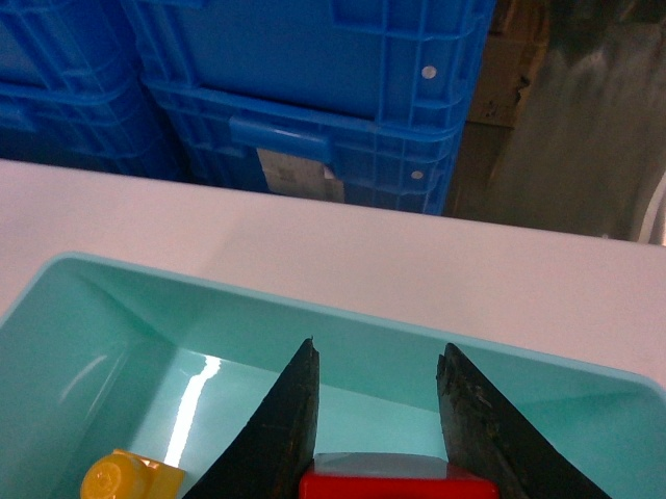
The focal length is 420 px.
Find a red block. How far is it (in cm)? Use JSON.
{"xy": [401, 483], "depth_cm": 6.7}
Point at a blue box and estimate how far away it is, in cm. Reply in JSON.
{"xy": [313, 308], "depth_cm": 19.8}
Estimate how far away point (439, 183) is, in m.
0.439
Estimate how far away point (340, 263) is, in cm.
34.4
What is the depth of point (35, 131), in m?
0.436
